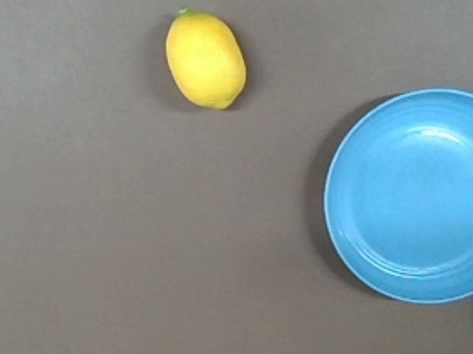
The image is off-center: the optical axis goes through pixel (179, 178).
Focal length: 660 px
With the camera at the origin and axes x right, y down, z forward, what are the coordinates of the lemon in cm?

(2.2, -9.7, 55.0)

